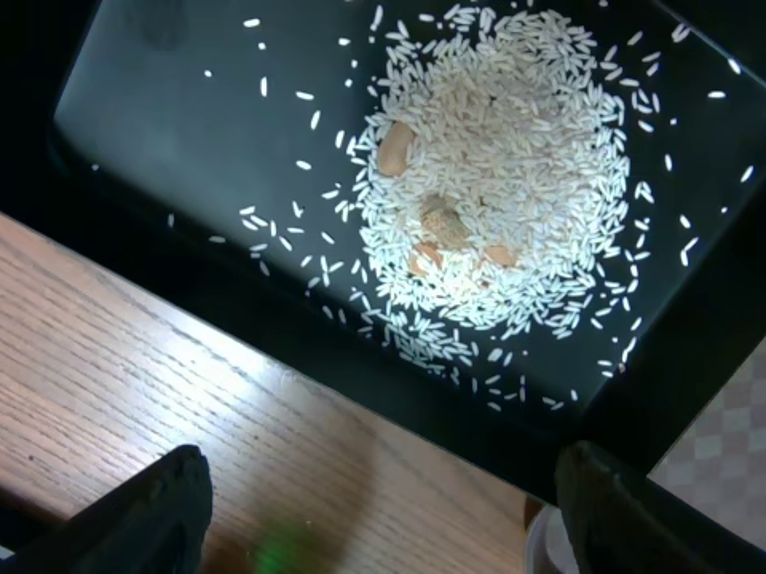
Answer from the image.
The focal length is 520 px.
**Question:** Left/right offset of the black tray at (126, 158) with respect to the end effector, in centimeters? Answer in a sentence.
**Answer:** To be in line with the black tray, the fingertips should slide 9.6 cm left.

**Question:** Tell me how much farther the gripper must advance to line up with the black tray. Use centimeters. Answer in a sentence.
**Answer:** Ignoring sideways offset, the black tray is ahead of the fingertips along the tool axis by 12.7 cm.

